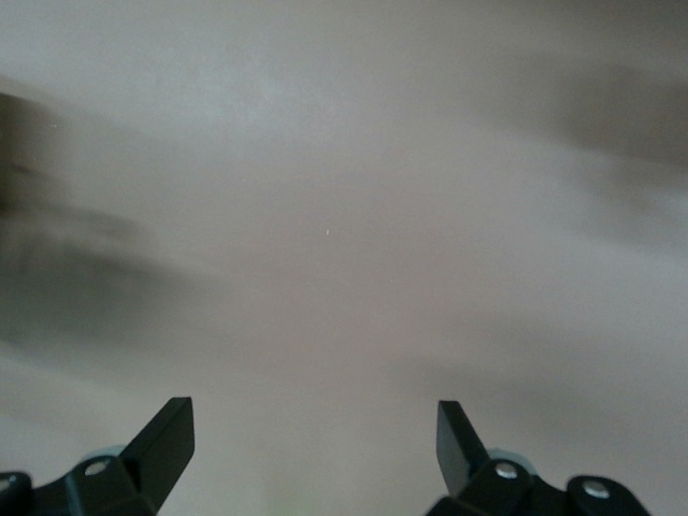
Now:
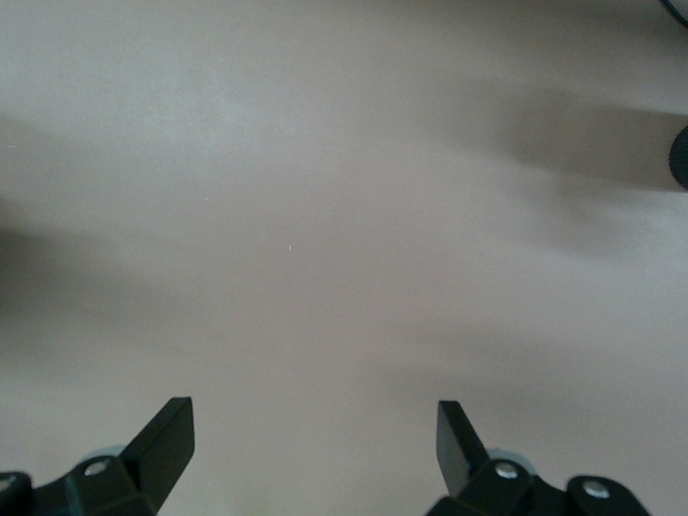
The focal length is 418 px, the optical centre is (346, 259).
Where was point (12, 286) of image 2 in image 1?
[53, 264]
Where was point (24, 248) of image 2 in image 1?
[64, 227]
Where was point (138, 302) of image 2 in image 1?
[174, 284]
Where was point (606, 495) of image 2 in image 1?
on the gripper
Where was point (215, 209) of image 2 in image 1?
[252, 190]
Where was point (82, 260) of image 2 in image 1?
[120, 240]
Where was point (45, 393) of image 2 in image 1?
[84, 371]
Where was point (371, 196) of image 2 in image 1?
[414, 179]
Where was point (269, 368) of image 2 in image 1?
[303, 354]
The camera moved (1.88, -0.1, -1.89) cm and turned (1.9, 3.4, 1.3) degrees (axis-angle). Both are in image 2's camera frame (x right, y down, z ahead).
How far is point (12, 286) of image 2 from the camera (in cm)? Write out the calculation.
Match in image 1: (53, 264)
Lens distortion: small
Without the rotation = (53, 264) rotated by (-1.9, -3.4, -1.3) degrees = (14, 286)
Disparity in x = 14 - 12 = 2 px, too small to triangulate
Depth: about 59.2 cm
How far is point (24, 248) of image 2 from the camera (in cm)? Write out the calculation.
Match in image 1: (64, 227)
Lens distortion: small
Without the rotation = (64, 227) rotated by (-1.9, -3.4, -1.3) degrees = (26, 247)
Disparity in x = 26 - 24 = 2 px, too small to triangulate
Depth: about 58.4 cm
